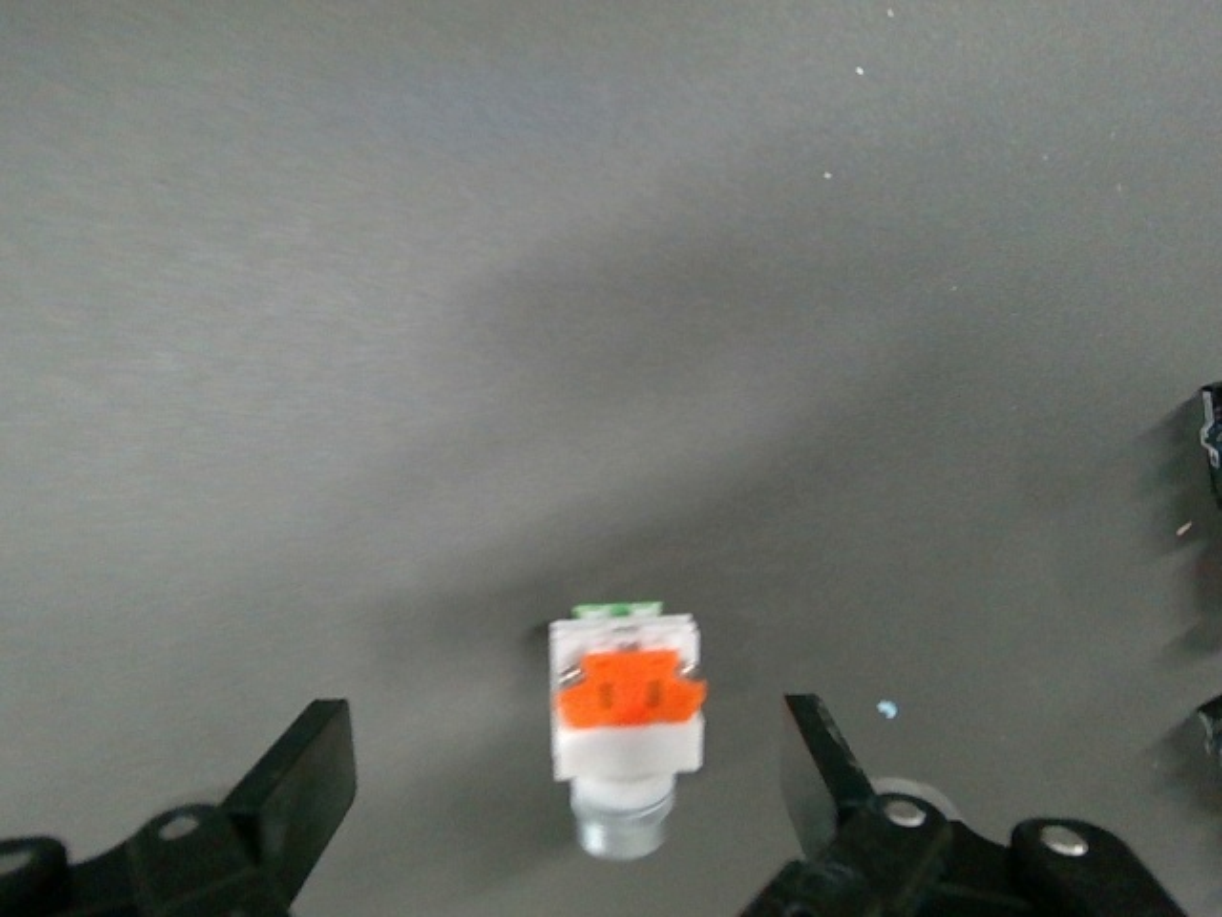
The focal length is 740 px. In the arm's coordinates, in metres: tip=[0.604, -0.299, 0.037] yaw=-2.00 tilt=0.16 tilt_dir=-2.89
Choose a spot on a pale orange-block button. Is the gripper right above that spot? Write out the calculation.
Pale orange-block button: pixel (627, 715)
Spot straight below the gripper: (567, 710)
Error right in the picture ≈ 0.015 m
Error up in the picture ≈ -0.003 m
Picture right, in the arm's axes = (cos(yaw), sin(yaw)) = (cos(-2.00), sin(-2.00)) = (-0.416, -0.909)
Picture up, in the arm's axes = (-sin(yaw), cos(yaw)) = (0.909, -0.416)
Move = error right × picture right + error up × picture up = 0.015 × (-0.416, -0.909) + (-0.003) × (0.909, -0.416) = (-0.009, -0.012) m
Goal = tip + move = (0.604, -0.299) + (-0.009, -0.012) = (0.595, -0.311) m
Length of the move = √((-0.009)² + (-0.012)²) = 0.015 m
Lined up (within 0.02 m)? 0.015 < 0.02, so yes
